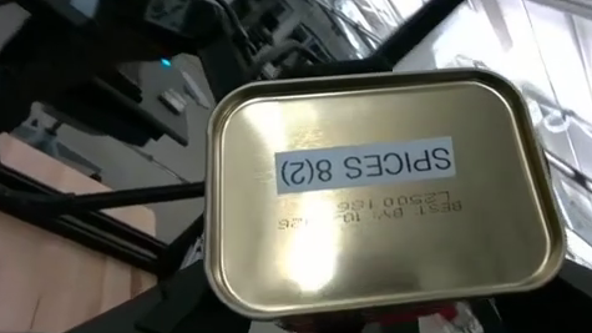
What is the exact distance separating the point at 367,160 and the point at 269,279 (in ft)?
0.09

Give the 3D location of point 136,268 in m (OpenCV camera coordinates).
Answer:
(-0.258, 0.168, 0.681)

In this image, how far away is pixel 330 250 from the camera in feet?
0.22

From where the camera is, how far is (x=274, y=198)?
7.2cm

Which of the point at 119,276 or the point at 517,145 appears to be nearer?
the point at 517,145

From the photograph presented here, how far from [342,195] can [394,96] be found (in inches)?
0.89

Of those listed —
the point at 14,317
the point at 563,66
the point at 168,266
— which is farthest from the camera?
the point at 563,66

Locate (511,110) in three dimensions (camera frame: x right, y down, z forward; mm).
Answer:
(41, -11, 74)

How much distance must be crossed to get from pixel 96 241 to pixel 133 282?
8.5 cm

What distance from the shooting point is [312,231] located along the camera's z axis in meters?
0.07

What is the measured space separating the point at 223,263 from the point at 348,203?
0.02 metres

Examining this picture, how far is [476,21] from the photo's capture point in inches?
152.94

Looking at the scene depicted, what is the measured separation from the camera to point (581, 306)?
6.4 cm

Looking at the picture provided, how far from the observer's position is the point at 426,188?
2.75 inches

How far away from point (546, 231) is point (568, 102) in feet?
13.81

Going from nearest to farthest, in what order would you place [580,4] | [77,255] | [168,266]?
[77,255]
[168,266]
[580,4]

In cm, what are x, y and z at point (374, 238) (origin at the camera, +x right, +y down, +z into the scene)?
(1.3, 1.2, 6.7)

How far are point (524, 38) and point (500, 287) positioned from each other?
4138mm

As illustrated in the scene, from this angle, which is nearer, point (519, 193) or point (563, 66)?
point (519, 193)

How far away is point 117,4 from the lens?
1.238 ft

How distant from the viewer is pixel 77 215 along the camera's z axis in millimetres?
647

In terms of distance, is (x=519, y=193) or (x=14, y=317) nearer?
(x=519, y=193)

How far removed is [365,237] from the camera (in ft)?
0.22
